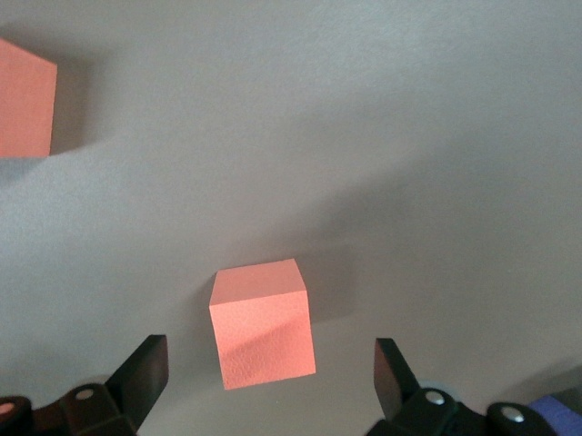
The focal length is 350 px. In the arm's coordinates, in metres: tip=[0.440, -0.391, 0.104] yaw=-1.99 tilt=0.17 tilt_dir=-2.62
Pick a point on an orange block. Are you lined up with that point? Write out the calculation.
Orange block: at (264, 322)
Spot straight below the gripper: (265, 309)
Offset right in the picture ≈ -0.002 m
Offset up in the picture ≈ -0.008 m
Picture right, in the arm's axes = (cos(yaw), sin(yaw)) = (cos(-1.99), sin(-1.99)) = (-0.407, -0.913)
Picture up, in the arm's axes = (-sin(yaw), cos(yaw)) = (0.913, -0.407)
Move = offset right × picture right + offset up × picture up = -0.002 × (-0.407, -0.913) + (-0.008) × (0.913, -0.407) = (-0.006, 0.005) m
New position = tip + move = (0.440, -0.391) + (-0.006, 0.005) = (0.434, -0.386) m
Length of the move = √((-0.006)² + 0.005²) = 0.008 m
Lined up (within 0.02 m)? 0.008 < 0.02, so yes
